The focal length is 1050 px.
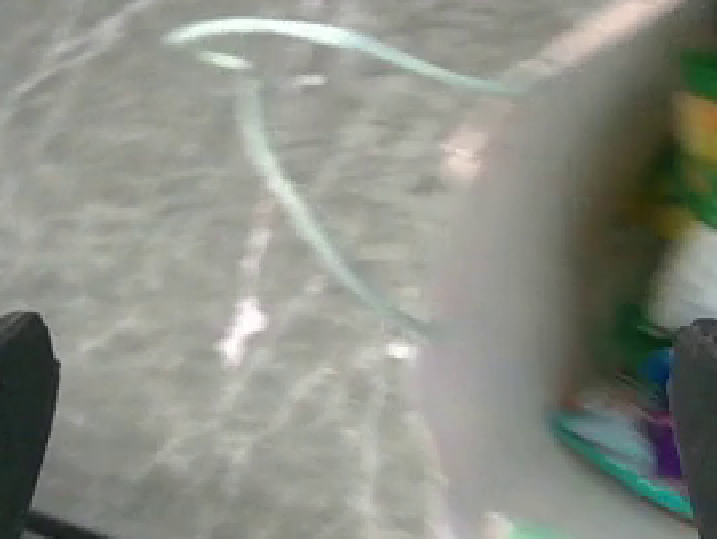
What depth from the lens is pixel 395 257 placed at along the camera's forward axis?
51.2 centimetres

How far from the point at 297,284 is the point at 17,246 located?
167 millimetres

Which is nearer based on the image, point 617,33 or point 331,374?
point 617,33

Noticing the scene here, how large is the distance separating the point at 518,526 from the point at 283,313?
0.884ft

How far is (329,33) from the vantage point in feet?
1.721

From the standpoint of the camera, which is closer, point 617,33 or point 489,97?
point 617,33

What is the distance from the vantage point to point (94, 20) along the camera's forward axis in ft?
1.867

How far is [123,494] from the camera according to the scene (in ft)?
1.833

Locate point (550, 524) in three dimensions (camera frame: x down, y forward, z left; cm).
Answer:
(6.8, 28.3, -5.2)

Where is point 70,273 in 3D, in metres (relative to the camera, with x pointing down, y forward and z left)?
(0.002, 0.571, 0.154)

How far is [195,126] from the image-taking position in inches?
21.58

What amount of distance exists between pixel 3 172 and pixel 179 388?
0.160 m

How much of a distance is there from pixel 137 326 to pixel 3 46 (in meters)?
0.178

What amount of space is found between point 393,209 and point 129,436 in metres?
0.185

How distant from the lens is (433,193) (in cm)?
50.7

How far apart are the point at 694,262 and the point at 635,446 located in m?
0.064

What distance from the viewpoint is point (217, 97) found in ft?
1.786

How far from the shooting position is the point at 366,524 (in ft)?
1.690

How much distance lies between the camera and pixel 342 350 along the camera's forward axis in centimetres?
52.0

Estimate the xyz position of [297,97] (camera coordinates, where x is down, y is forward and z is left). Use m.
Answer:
(-0.087, 0.530, 0.031)
